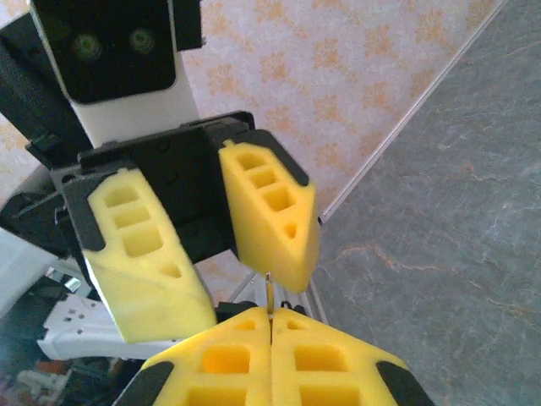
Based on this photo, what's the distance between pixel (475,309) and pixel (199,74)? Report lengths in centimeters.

52.1 cm.

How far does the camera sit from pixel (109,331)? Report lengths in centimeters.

35.6 cm.

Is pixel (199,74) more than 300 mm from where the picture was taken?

Yep.

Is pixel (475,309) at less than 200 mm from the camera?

Nope.

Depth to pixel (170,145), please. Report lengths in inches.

5.6 in.

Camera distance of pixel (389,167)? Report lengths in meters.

0.525 m.

